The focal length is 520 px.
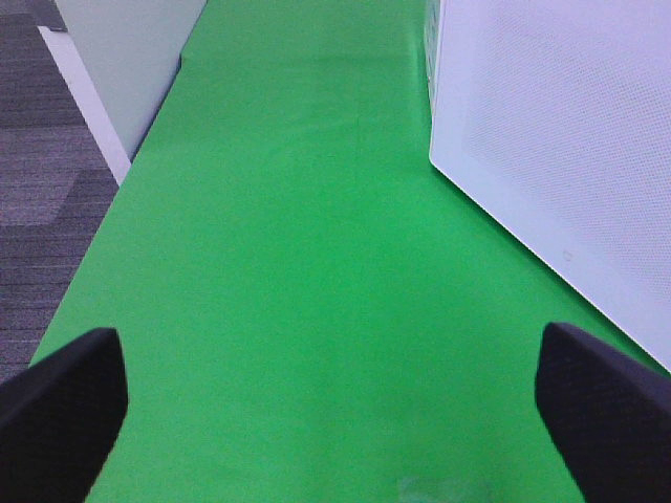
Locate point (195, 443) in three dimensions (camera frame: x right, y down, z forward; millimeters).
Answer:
(-97, 152, 368)

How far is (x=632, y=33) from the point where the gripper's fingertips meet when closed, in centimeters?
27.8

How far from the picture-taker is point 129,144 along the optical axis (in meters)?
0.614

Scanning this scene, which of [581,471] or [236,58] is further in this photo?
[236,58]

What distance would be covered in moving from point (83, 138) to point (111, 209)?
66.74 inches

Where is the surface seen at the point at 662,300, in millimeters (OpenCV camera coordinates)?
(222, 48, 353)

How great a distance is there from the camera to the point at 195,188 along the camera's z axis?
21.82 inches

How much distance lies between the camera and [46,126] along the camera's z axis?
2113mm

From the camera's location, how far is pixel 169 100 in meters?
0.672

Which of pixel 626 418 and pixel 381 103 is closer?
pixel 626 418

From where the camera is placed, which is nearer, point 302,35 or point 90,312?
point 90,312

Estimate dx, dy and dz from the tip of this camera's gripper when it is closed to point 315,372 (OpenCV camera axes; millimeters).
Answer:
(-14, 79, 277)

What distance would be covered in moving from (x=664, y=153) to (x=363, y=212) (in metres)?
0.262

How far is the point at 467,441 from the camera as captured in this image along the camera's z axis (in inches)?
13.97

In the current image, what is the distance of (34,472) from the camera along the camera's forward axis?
86 mm

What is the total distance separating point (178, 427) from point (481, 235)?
30.1cm

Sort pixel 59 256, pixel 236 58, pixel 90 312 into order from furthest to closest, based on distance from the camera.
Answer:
pixel 59 256, pixel 236 58, pixel 90 312

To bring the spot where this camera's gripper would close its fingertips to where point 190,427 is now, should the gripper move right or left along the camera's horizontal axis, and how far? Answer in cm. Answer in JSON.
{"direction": "left", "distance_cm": 10.3}

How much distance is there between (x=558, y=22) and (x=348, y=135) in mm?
288

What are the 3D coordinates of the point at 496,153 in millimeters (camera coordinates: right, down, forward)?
(139, -64, 444)

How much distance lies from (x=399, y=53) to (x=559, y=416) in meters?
0.652

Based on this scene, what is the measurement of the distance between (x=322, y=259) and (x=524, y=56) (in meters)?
0.234

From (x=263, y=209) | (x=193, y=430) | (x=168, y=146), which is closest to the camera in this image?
(x=193, y=430)

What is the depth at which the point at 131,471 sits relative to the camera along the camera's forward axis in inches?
14.14

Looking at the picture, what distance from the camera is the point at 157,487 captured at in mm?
350

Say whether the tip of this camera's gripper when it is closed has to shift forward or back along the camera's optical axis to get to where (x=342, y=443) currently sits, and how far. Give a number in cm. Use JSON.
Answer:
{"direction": "forward", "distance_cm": 24.0}

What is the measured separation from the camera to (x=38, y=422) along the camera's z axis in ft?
0.287
